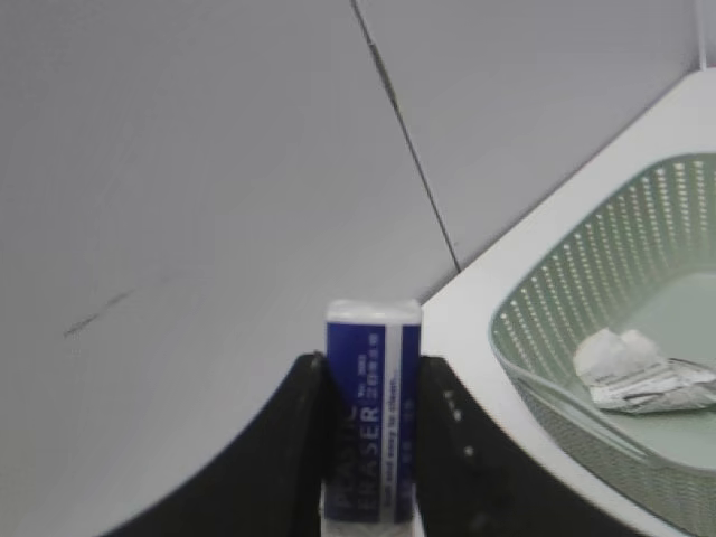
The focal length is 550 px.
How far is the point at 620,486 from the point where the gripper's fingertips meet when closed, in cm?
22.4

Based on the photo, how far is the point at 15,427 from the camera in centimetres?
33.6

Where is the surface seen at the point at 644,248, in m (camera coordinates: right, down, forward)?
(0.199, 0.001, 0.387)

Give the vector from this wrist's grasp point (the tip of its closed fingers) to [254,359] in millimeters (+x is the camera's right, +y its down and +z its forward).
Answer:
(-81, 50, 297)

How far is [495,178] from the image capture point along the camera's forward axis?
1.710ft

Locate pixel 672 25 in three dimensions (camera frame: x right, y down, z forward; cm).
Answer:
(35.0, -24.8, 61.8)

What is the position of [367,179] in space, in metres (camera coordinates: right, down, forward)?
(0.007, -0.054, 0.436)

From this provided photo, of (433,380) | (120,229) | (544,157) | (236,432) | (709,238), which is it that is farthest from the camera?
(544,157)

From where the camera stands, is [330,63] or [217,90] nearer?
[217,90]

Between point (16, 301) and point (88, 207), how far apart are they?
0.066 meters

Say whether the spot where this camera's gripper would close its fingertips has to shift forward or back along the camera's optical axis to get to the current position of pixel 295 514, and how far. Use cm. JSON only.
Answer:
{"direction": "back", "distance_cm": 4.7}

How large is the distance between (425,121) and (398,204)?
72mm

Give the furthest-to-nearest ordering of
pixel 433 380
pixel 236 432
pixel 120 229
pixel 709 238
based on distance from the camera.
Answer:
pixel 236 432
pixel 709 238
pixel 120 229
pixel 433 380

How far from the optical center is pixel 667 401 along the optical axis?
319 mm

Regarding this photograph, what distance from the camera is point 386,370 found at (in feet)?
0.341

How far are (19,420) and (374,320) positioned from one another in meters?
0.325

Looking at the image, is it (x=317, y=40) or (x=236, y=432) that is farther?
(x=236, y=432)

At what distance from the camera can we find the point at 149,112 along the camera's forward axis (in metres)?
0.332

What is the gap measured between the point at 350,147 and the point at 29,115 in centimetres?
20.9

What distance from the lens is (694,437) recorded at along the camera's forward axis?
0.311 metres

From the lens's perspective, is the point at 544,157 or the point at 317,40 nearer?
the point at 317,40

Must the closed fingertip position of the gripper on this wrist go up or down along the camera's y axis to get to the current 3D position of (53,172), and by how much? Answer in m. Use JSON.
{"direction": "up", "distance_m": 0.077}

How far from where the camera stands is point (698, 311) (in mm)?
365

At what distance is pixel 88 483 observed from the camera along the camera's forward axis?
14.62 inches

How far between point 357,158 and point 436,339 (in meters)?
0.158

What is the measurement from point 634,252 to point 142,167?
1.088 feet

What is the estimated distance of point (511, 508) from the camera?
0.066m
